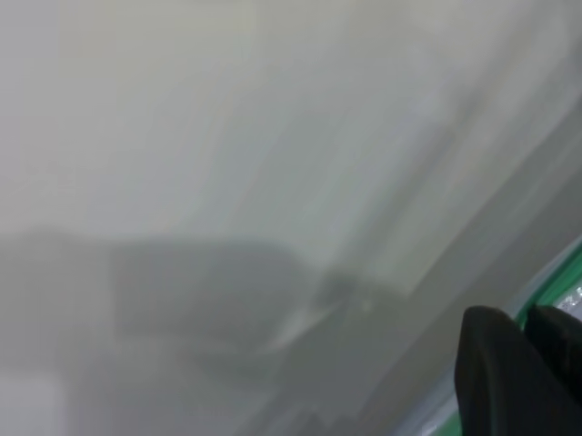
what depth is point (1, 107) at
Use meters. 0.159 meters.
